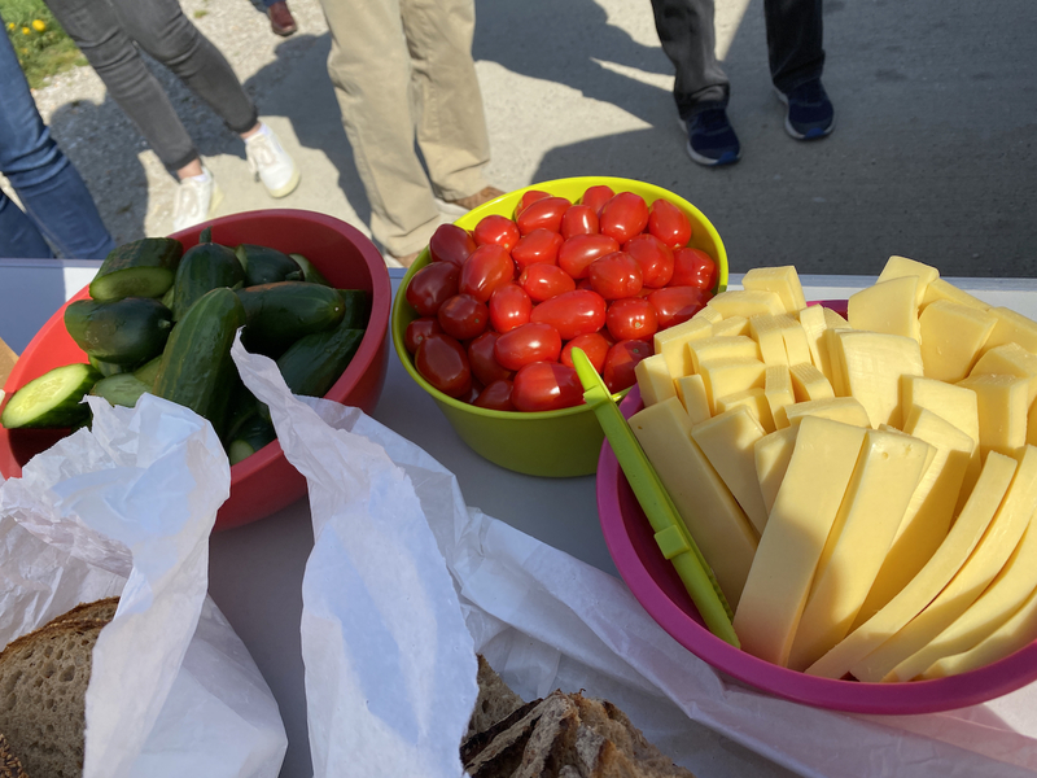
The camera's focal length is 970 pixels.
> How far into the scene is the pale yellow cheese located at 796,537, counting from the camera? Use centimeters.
37.9 cm from the camera.
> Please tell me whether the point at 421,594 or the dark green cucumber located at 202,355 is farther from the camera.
The dark green cucumber located at 202,355 is the farther one.
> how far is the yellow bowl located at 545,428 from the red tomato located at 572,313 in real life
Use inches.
~2.8 in
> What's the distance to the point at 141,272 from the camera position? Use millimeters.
The camera is 557 mm from the point at 141,272.
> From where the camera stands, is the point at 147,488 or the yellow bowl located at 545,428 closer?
That would be the point at 147,488.
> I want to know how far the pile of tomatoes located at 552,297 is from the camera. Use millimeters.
Depth: 523 mm.
